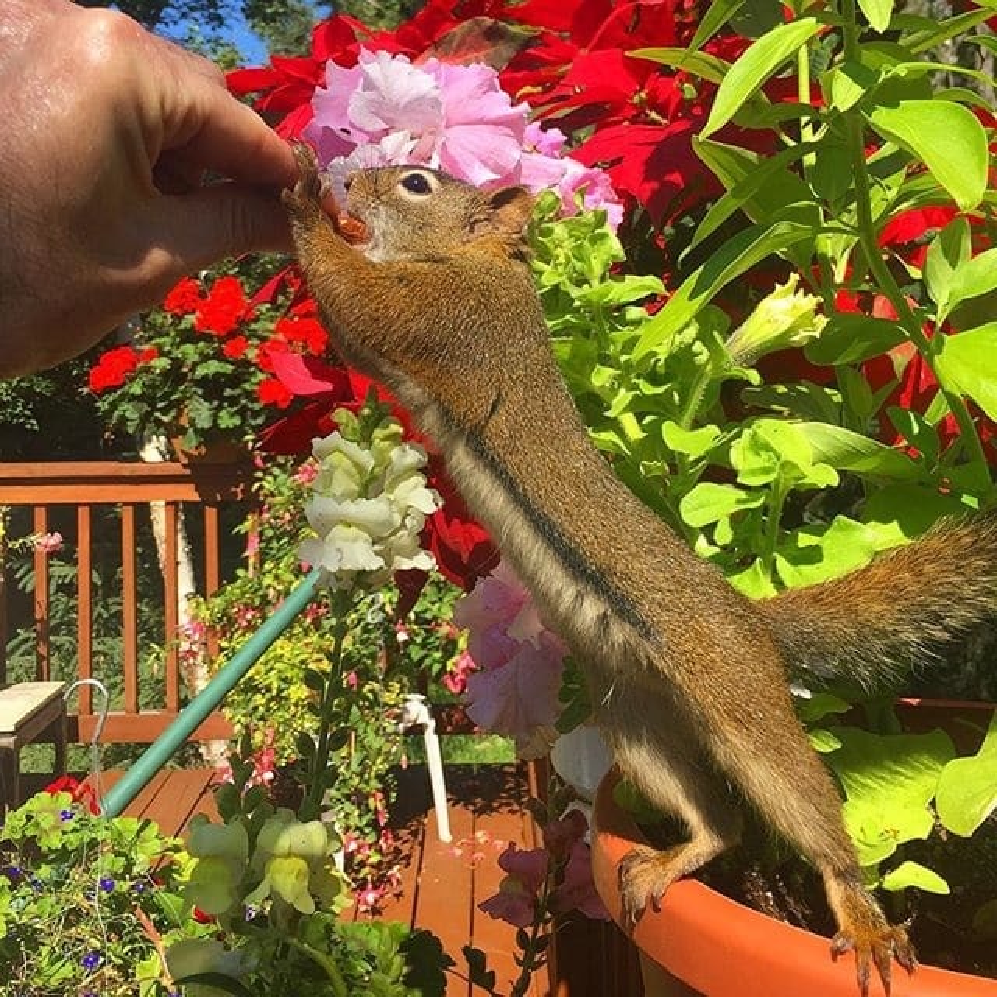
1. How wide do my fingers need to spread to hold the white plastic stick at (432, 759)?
0.03 meters
